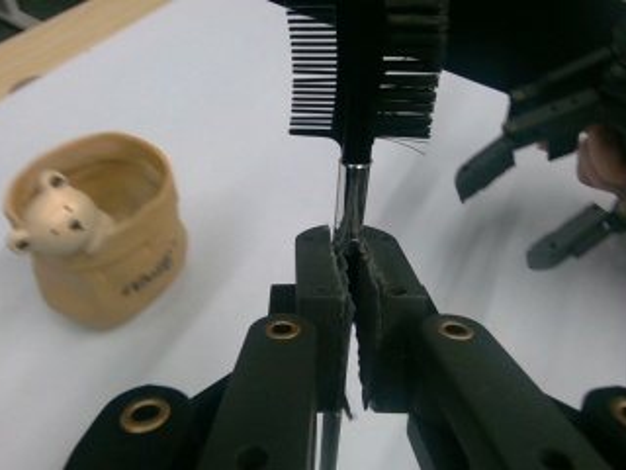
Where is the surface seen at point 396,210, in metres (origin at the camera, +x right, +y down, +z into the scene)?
(0.065, -0.019, 0.332)

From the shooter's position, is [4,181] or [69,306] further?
[4,181]

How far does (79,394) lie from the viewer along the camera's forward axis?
22.0cm

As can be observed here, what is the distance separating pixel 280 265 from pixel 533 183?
0.24m

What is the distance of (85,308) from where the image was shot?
0.721 feet

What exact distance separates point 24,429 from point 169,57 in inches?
13.20

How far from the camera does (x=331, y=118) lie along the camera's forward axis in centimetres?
9.0

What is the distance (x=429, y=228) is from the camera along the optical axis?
0.33 metres

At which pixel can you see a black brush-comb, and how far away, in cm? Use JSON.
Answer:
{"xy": [366, 67], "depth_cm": 8.5}

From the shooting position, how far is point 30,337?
23.3 centimetres

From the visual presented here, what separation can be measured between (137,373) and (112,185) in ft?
0.36

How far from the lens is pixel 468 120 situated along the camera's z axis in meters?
0.41

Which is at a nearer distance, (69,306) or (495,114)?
(69,306)

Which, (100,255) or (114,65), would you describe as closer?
(100,255)

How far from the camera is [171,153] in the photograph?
33.5cm

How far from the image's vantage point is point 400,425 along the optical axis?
0.775ft

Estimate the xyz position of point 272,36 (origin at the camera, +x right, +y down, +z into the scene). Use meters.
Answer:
(-0.043, -0.215, 0.454)

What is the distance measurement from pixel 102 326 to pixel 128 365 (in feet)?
0.09
